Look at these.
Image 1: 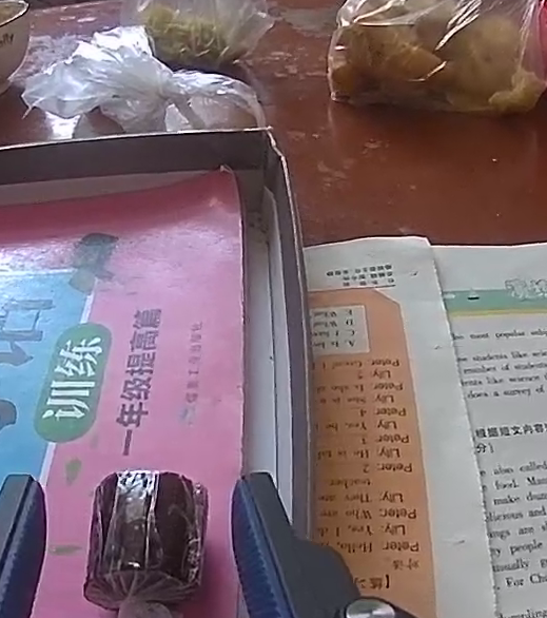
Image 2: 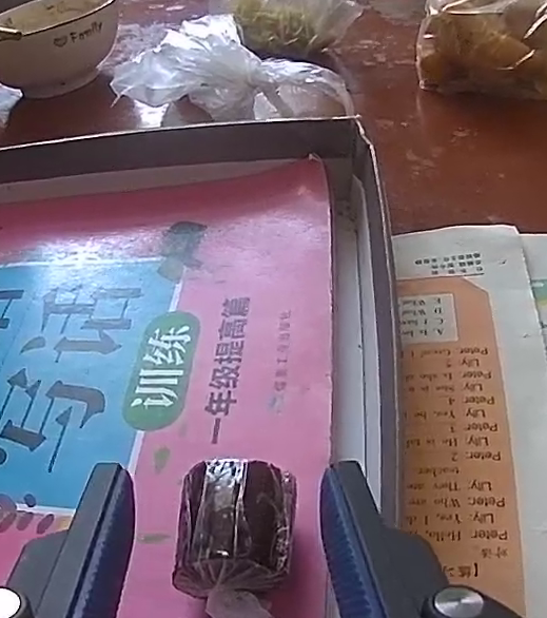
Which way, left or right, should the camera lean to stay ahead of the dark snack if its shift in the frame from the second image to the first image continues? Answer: left
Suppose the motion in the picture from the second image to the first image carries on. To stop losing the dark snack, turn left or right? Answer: left
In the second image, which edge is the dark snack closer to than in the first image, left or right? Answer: right
